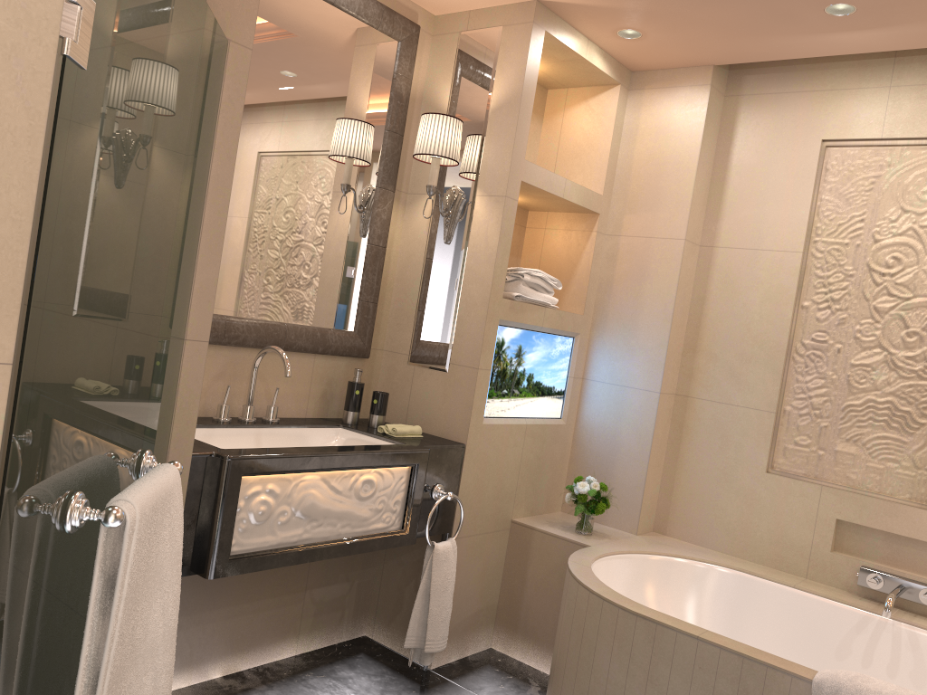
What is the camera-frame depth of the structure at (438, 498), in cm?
283.8
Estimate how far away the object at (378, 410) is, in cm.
302.6
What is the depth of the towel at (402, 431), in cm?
293.1
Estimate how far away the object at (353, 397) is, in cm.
301.4
